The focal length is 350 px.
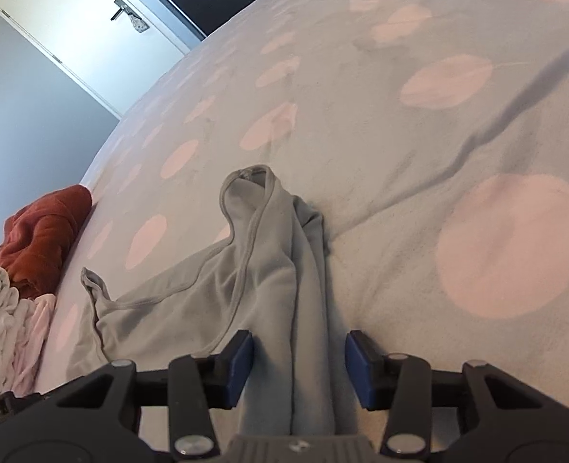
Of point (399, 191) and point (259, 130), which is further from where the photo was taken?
point (259, 130)

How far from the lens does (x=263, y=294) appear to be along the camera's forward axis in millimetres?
153

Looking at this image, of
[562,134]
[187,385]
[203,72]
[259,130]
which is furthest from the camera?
[203,72]

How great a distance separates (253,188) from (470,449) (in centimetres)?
16.5

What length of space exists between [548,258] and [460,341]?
0.051 meters

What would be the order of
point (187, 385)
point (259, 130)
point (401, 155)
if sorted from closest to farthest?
point (187, 385) → point (401, 155) → point (259, 130)

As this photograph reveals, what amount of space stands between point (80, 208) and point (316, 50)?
0.552 meters

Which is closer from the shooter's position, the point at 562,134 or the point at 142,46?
the point at 562,134

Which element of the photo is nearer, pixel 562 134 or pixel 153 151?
pixel 562 134

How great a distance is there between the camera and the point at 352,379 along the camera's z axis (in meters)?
0.108

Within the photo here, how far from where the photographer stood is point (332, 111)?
0.292m

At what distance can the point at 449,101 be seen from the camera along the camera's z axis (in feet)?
0.681

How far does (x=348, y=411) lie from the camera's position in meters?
0.123

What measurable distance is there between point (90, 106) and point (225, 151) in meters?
2.765

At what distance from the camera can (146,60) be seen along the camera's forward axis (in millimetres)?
2364

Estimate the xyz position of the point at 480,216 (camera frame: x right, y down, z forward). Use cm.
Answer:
(9.0, -0.8, 14.9)

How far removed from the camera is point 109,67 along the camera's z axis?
7.838ft

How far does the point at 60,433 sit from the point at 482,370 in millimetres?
97

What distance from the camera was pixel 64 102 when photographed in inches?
89.45

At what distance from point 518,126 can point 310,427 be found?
18.0 cm

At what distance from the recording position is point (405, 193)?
18.7cm

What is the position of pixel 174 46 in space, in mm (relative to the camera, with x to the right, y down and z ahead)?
(-804, -1348, 2295)

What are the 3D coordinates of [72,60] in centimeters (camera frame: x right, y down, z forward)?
(-170.8, -138.8, 229.9)
